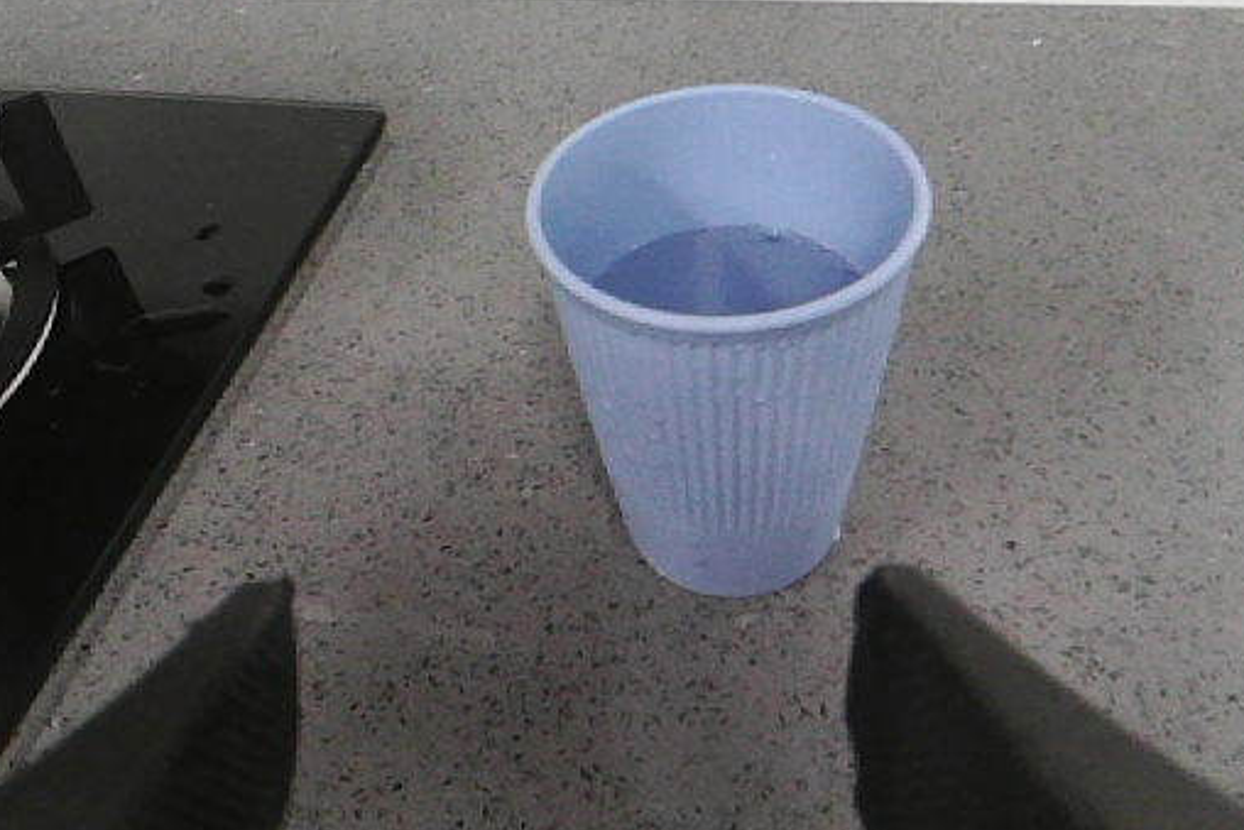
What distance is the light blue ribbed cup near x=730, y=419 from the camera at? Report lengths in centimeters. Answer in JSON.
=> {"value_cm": 23.7}
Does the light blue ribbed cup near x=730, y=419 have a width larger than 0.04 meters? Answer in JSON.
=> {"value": true}
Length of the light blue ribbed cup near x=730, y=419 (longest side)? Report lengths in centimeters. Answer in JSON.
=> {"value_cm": 11.2}
